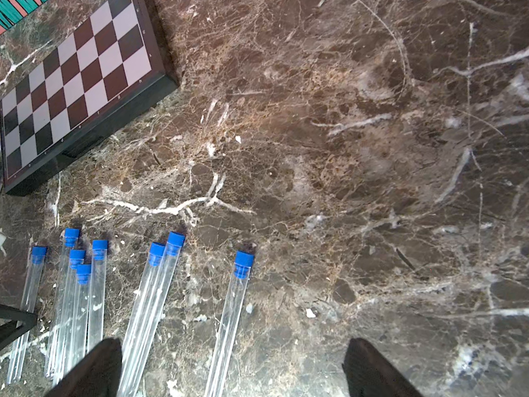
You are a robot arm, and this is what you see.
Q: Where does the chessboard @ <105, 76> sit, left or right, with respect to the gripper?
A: Left.
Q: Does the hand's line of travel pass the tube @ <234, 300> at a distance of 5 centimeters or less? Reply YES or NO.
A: NO.
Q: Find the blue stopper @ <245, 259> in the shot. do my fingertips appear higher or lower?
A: Lower.
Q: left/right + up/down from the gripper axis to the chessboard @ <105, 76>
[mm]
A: Left by 149 millimeters and up by 57 millimeters.
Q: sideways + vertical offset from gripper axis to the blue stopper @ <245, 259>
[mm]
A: Right by 10 millimeters and down by 67 millimeters.
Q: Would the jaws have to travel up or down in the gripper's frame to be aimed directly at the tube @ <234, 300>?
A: Down.
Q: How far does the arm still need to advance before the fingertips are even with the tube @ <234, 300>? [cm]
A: 11.6 centimeters.
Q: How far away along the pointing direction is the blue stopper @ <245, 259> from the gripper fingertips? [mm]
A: 126 millimeters.
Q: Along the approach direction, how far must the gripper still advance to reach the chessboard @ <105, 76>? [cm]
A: 27.8 centimeters.
